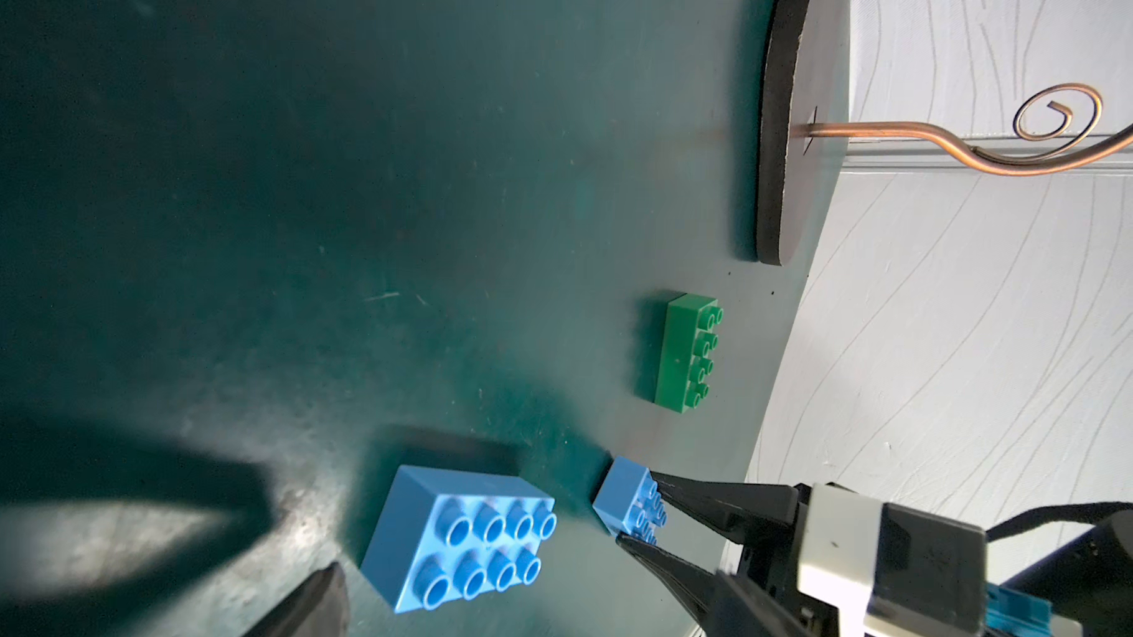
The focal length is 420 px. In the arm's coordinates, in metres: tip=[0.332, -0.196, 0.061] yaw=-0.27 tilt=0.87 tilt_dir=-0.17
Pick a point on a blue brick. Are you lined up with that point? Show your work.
Blue brick: pixel (462, 527)
Where the gripper would land if it went straight down: (446, 535)
Gap right in the picture ~ 0.006 m
Gap up in the picture ~ -0.002 m
Picture right, in the arm's axes = (cos(yaw), sin(yaw)) = (cos(-0.27), sin(-0.27)) = (0.964, -0.267)
Picture up, in the arm's axes = (-sin(yaw), cos(yaw)) = (0.267, 0.964)
Move = gap right * picture right + gap up * picture up = 0.006 * (0.964, -0.267) + (-0.002) * (0.267, 0.964) = (0.005, -0.004) m
Goal = tip + move = (0.332, -0.196) + (0.005, -0.004) = (0.337, -0.200) m
Length of the move = sqrt(0.005**2 + (-0.004)**2) = 0.006 m
Lined up (within 0.02 m)? 0.006 < 0.02, so yes
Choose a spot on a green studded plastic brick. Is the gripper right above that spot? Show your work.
Green studded plastic brick: pixel (695, 312)
Where the gripper would land if it went straight down: (446, 535)
Gap right in the picture ~ 0.176 m
Gap up in the picture ~ 0.020 m
Picture right, in the arm's axes = (cos(yaw), sin(yaw)) = (cos(-0.27), sin(-0.27)) = (0.964, -0.267)
Picture up, in the arm's axes = (-sin(yaw), cos(yaw)) = (0.267, 0.964)
Move = gap right * picture right + gap up * picture up = 0.176 * (0.964, -0.267) + 0.020 * (0.267, 0.964) = (0.175, -0.028) m
Goal = tip + move = (0.332, -0.196) + (0.175, -0.028) = (0.507, -0.224) m
Length of the move = sqrt(0.175**2 + (-0.028)**2) = 0.177 m
Lined up (within 0.02 m)? 0.177 >= 0.02, so no
